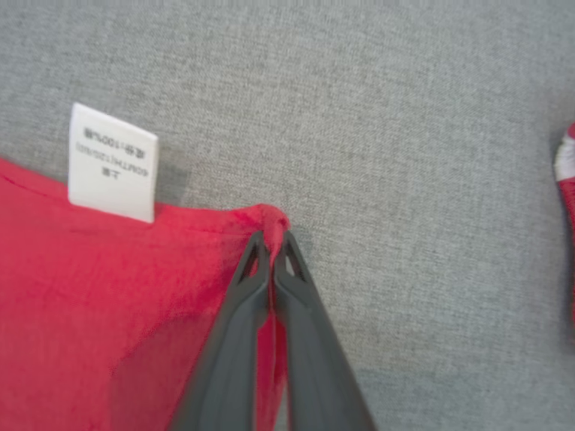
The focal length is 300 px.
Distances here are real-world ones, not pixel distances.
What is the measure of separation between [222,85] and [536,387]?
0.591 feet

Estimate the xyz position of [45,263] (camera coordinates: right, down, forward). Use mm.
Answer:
(-85, 17, 94)

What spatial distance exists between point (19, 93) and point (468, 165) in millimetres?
180

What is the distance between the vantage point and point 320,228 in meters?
0.115

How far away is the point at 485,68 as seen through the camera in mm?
137

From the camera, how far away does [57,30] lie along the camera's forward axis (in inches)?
4.04

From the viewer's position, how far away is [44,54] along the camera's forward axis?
0.101 meters

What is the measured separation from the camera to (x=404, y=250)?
0.397 feet

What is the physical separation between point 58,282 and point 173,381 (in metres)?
0.053

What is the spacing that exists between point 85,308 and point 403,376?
0.121 meters

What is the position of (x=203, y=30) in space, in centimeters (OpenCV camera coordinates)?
(-3.4, -7.4, 11.3)

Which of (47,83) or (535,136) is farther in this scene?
(535,136)

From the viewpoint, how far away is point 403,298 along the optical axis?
12.0cm

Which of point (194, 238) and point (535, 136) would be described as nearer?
point (194, 238)

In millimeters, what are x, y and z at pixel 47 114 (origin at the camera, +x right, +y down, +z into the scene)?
(-89, -38, 99)

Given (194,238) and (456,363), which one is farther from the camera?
(456,363)

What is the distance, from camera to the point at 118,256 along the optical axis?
0.098 m

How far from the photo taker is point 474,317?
12.5 cm

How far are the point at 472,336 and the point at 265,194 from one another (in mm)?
101

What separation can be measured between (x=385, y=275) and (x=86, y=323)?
111 mm

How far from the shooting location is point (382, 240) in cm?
12.0
